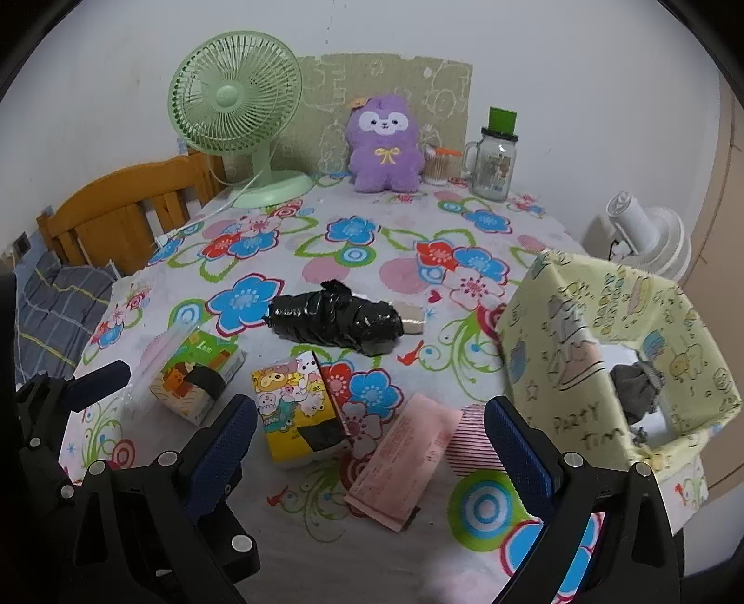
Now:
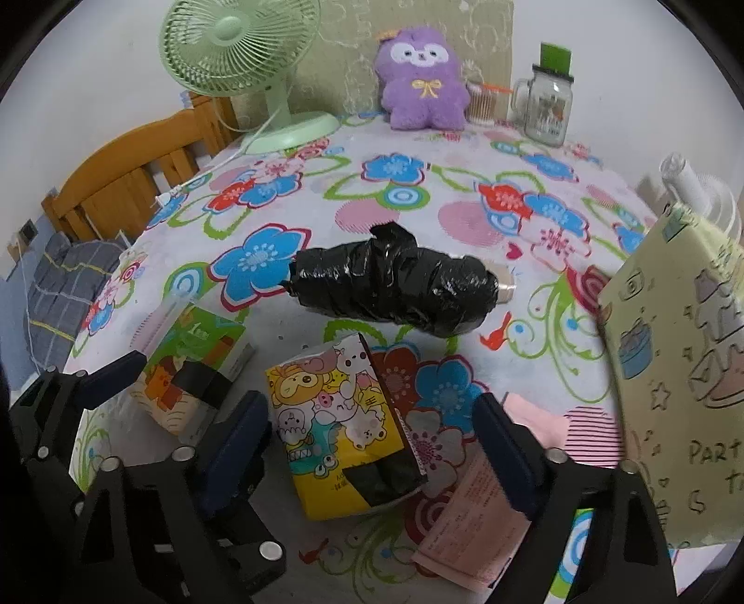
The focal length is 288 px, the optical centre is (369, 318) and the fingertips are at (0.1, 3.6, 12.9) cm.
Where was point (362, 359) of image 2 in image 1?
[312, 365]
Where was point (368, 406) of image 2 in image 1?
[314, 391]
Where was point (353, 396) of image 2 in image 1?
[306, 387]
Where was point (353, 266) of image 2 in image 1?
[309, 308]
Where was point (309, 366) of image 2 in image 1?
[279, 369]
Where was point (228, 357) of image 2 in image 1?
[225, 364]
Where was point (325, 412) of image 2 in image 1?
[288, 396]
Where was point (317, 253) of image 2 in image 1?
[287, 298]
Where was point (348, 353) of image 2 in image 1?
[304, 361]
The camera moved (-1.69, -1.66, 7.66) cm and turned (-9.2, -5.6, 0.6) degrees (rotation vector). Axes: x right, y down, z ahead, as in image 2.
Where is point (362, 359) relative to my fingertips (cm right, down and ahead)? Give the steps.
In image 1: (312, 365)
Lens distortion: small
Without the rotation = (312, 365) rotated by (9.2, 5.6, -0.6) degrees = (342, 318)
Parallax in y = 318 - 359 = -41 px
Pixels from centre = 318 - 318 = 0 px
Depth = (focal length * move down - pixels from centre * move ahead) / parallax = (288 * (-1.66) - 0 * 7.66) / (-41) = (-478.08 - 0) / (-41) = -478.08 / (-41) = 11.7 cm
Right of the camera = (x - centre x) * depth / focal length = (362 - 369) * 11.7 / 288 = -0.3 cm
Down from the camera = (y - centre y) * depth / focal length = (359 - 318) * 11.7 / 288 = 1.7 cm
Offset = (right, down, depth) - fingertips = (-0.3, 1.7, 11.7) - (0.1, 3.6, 12.9) = (-0.4, -1.9, -1.2) cm
Between the fingers? no
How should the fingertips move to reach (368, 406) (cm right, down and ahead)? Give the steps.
In image 1: (314, 391)
Lens distortion: small
Without the rotation = (314, 391) rotated by (9.2, 5.6, -0.6) degrees = (344, 343)
Parallax in y = 343 - 406 = -63 px
Pixels from centre = 343 - 318 = 25 px
Depth = (focal length * move down - pixels from centre * move ahead) / parallax = (288 * (-1.66) - 25 * 7.66) / (-63) = (-478.08 - 191.5) / (-63) = -669.58 / (-63) = 10.6 cm
Right of the camera ≈ -0.1 cm
Down from the camera ≈ 3.4 cm
Offset = (right, down, depth) - fingertips = (-0.1, 3.4, 10.6) - (0.1, 3.6, 12.9) = (-0.2, -0.2, -2.3) cm
Between the fingers? yes
